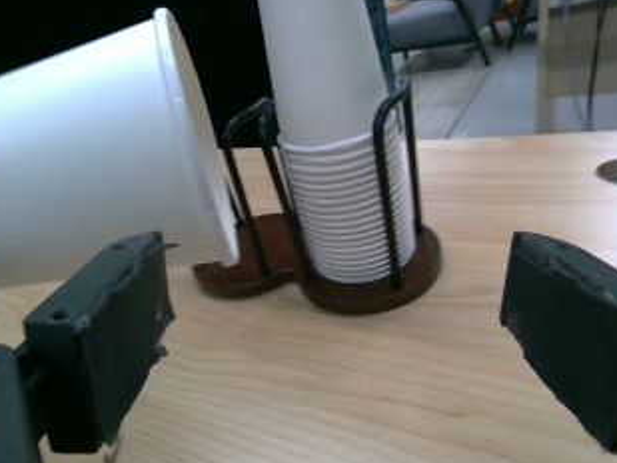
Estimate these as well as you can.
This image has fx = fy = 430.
Q: Where along the depth axis is pixel (x=204, y=354), counting from the camera (centimetres)?
A: 28.8 cm
Q: What's the camera's distance to pixel (x=246, y=152) (centimetres)?
A: 61.9 cm
Q: In this picture, how far from the camera is the cup seen at (x=48, y=180) (centimetres)?
A: 10.4 cm
Q: If I'm looking through this camera, how far away is pixel (x=88, y=430) (centimetres)?
A: 6.6 cm
